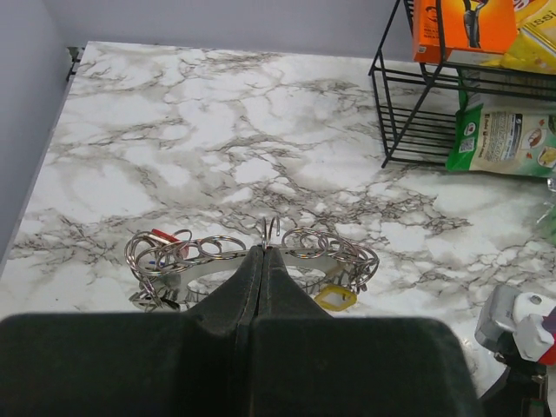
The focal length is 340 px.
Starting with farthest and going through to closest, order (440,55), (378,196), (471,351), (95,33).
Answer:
(95,33) → (378,196) → (471,351) → (440,55)

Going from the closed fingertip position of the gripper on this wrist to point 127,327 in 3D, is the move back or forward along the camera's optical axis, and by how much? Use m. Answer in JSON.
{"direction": "back", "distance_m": 0.116}

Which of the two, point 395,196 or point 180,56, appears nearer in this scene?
point 395,196

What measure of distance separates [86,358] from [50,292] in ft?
1.29

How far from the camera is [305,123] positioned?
19.74 inches

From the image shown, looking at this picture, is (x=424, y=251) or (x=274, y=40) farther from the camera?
(x=274, y=40)

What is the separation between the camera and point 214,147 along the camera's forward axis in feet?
1.52

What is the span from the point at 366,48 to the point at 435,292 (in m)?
0.42

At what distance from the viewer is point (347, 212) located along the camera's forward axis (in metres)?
0.43

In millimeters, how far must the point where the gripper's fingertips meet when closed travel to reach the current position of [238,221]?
265

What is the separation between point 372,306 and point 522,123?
0.956ft

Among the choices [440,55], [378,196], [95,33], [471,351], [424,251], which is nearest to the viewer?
[440,55]

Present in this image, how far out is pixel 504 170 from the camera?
44.9cm

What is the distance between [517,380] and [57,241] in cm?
45.4

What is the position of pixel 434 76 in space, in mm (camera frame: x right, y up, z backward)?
(157, 139, -344)

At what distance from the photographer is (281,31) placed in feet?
1.82

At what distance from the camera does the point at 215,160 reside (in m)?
0.45

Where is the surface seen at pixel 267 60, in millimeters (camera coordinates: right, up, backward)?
(-22, 254, -565)

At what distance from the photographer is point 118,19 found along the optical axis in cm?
52.5

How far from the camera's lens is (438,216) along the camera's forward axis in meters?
0.45

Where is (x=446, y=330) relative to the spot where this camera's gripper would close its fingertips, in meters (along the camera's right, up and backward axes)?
(0.023, 0.007, 0.116)

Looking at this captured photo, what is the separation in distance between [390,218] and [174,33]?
0.45 metres

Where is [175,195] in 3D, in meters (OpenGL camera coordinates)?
(-0.130, 0.022, -0.420)

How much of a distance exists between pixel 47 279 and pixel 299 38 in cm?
50.2

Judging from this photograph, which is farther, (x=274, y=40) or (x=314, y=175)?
(x=274, y=40)

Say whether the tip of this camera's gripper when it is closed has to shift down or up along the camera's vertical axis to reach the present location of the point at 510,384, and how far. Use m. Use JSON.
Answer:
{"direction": "down", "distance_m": 0.115}

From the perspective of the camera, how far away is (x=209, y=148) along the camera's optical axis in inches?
18.15
